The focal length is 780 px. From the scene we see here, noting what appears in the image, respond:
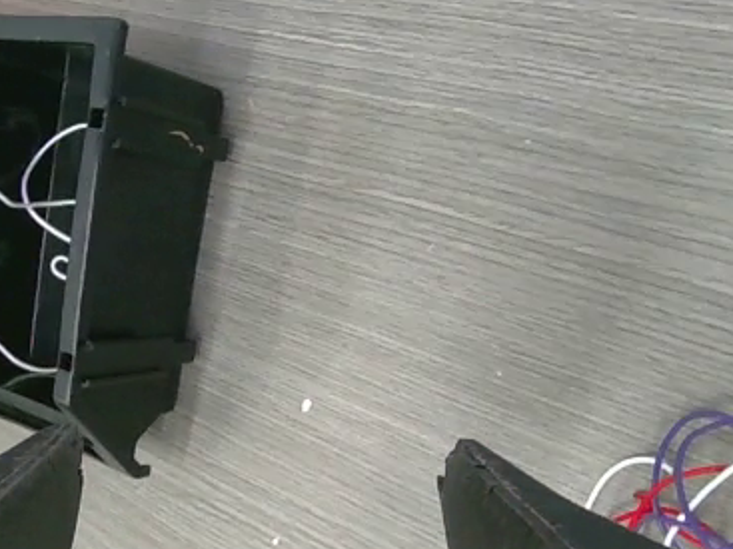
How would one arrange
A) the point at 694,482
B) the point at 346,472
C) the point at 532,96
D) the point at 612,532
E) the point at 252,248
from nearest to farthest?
the point at 612,532, the point at 694,482, the point at 532,96, the point at 346,472, the point at 252,248

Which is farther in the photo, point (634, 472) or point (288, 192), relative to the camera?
point (288, 192)

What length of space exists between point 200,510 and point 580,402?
17.5 centimetres

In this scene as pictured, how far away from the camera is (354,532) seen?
0.309 m

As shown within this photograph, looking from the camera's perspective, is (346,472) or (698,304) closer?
(698,304)

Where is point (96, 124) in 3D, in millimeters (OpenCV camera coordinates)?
(-96, -53, 275)

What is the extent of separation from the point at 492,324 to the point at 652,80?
0.308 ft

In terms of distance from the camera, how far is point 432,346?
29.8 cm

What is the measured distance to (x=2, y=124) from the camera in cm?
36.1

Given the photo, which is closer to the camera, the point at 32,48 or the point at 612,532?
the point at 612,532

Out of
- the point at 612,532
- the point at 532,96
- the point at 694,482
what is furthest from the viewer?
the point at 532,96

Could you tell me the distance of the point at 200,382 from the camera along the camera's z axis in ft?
1.130

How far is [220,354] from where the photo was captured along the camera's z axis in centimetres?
34.0

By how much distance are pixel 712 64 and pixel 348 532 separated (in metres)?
0.208

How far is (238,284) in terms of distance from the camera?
0.337 m

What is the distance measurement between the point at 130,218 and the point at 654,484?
0.207m

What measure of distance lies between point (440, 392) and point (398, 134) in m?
0.099

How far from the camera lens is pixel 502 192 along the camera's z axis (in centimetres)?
28.9

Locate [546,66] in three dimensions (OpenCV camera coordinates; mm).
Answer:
(60, -70, 284)

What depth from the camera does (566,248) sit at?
0.278 m

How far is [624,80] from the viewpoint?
27.3 cm

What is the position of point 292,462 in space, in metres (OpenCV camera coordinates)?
(-0.031, 0.079, 0.323)

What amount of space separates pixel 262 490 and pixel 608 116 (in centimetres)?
19.8
